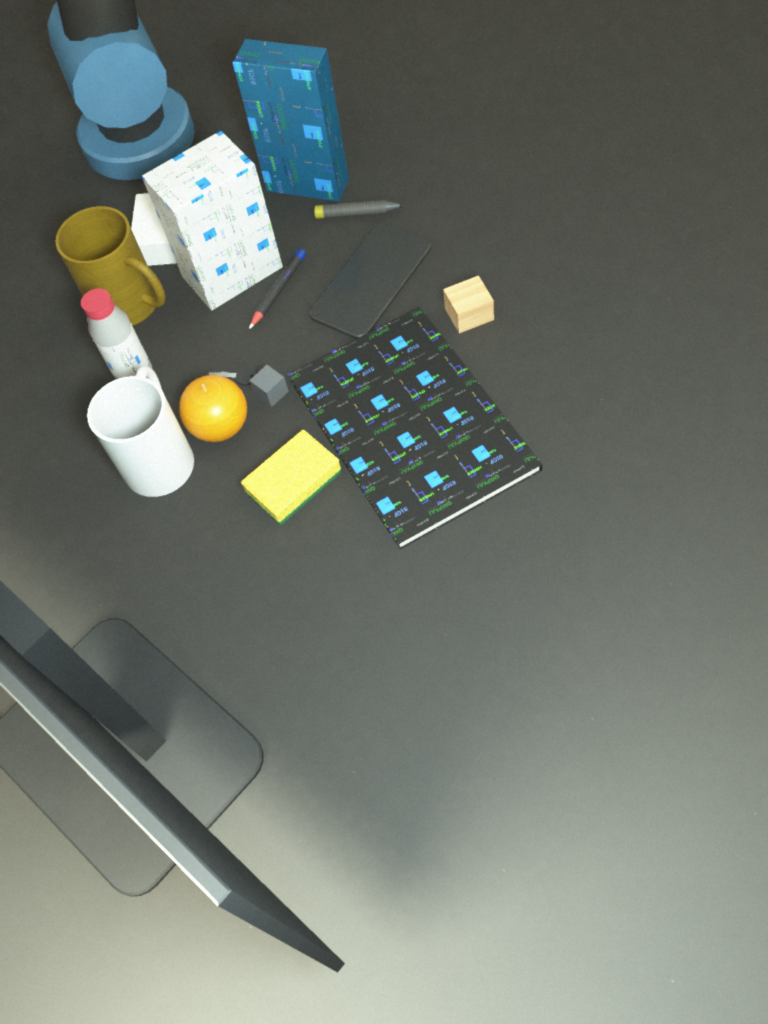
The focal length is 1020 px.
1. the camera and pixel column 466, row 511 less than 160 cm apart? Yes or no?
Yes.
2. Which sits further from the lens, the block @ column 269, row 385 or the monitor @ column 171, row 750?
That would be the block.
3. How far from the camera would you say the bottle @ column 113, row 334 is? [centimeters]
About 104.2 cm from the camera.
